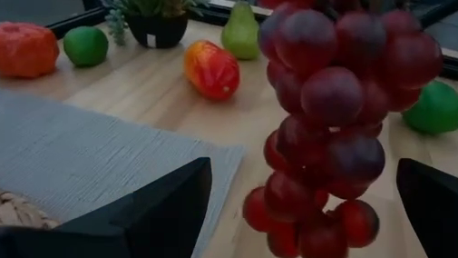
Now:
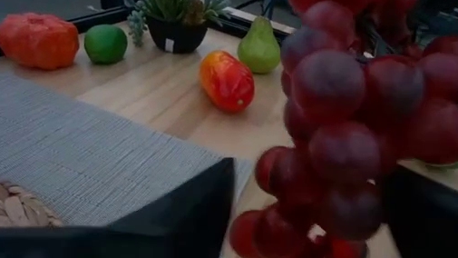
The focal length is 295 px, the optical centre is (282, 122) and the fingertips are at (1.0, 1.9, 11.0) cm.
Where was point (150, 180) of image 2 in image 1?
[142, 173]
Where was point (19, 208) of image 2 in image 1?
[12, 213]
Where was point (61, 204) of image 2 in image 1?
[55, 206]
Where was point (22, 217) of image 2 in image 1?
[15, 221]
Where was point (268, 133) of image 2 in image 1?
[258, 117]
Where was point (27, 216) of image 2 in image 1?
[21, 220]
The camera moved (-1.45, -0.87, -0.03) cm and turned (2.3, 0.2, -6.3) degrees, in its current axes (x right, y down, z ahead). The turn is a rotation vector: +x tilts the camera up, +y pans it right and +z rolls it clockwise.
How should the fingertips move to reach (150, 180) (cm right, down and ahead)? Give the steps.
Match in image 1: (142, 173)
Lens distortion: small
With the camera's turn undone = (142, 173) rotated by (-2.3, -0.2, 6.3) degrees = (134, 169)
Disparity in x = 134 - 150 = -16 px
Pixels from centre = 134 - 282 = -148 px
Depth = (focal length · move right - pixels from centre · move ahead) / disparity = (295 · (-1.45) - (-148) · (-0.03)) / (-16) = (-427.75 - 4.44) / (-16) = -432.19 / (-16) = 27.0 cm
Right of the camera = (x - centre x) · depth / focal length = (150 - 282) · 27.0 / 295 = -12.1 cm
Down from the camera = (y - centre y) · depth / focal length = (180 - 122) · 27.0 / 295 = 5.3 cm
From the fingertips = (right, down, depth) - fingertips = (-12.1, 5.3, 27.0) - (1.0, 1.9, 11.0) = (-13.1, 3.4, 16.0) cm
If I closed now, would that point be between the fingertips? no
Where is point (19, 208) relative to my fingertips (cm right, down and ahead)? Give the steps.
Match in image 1: (12, 213)
Lens distortion: small
With the camera's turn undone = (12, 213) rotated by (-2.3, -0.2, 6.3) degrees = (-2, 196)
Disparity in x = -2 - 19 = -21 px
Pixels from centre = -2 - 282 = -284 px
Depth = (focal length · move right - pixels from centre · move ahead) / disparity = (295 · (-1.45) - (-284) · (-0.03)) / (-21) = (-427.75 - 8.52) / (-21) = -436.27 / (-21) = 20.8 cm
Right of the camera ≈ -18.8 cm
Down from the camera ≈ 6.2 cm
From the fingertips = (right, down, depth) - fingertips = (-18.8, 6.2, 20.8) - (1.0, 1.9, 11.0) = (-19.8, 4.3, 9.8) cm
If I closed now, would that point be between the fingertips? no
